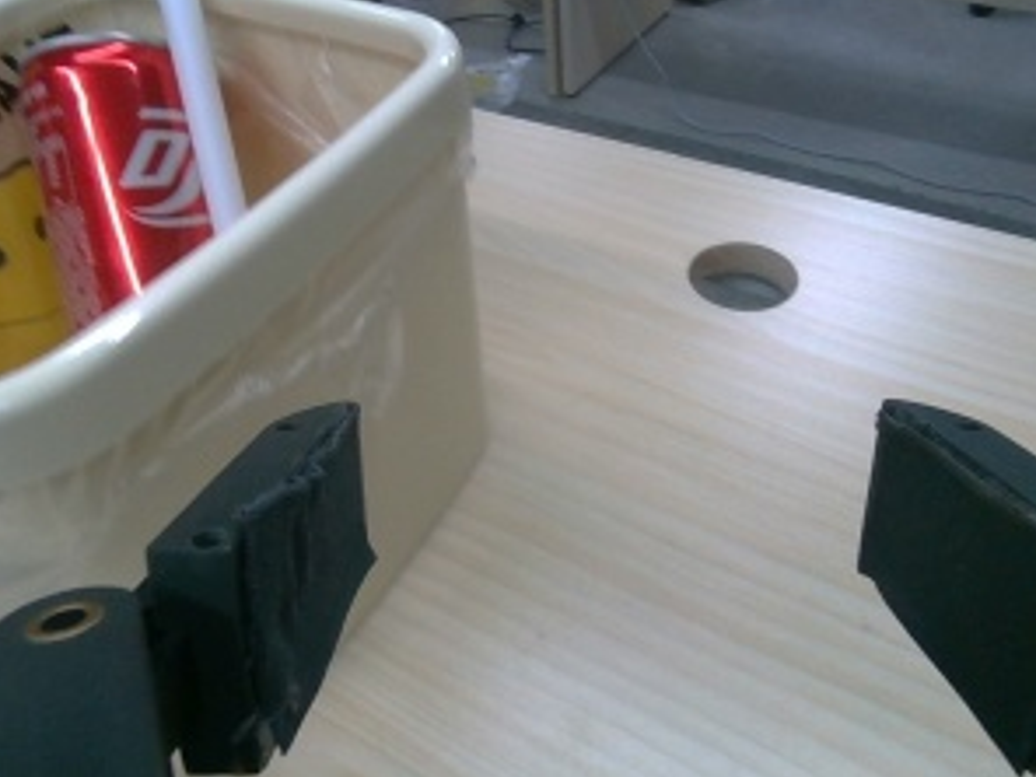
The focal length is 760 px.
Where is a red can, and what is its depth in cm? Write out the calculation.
Location: (99, 89)
Edges: (44, 187), (191, 153)
Apparent size = sqrt((191 - 44)**2 + (187 - 153)**2) = 151 px
Actual size ~ 4.2 cm
Distance from the camera = focal length * actual size / apparent size = 760 * 4.2 / 151 = 21.1 cm
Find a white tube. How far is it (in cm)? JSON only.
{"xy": [215, 173], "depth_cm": 22.2}
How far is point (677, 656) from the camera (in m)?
0.23
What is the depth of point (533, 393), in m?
0.31
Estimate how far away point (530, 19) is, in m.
2.12
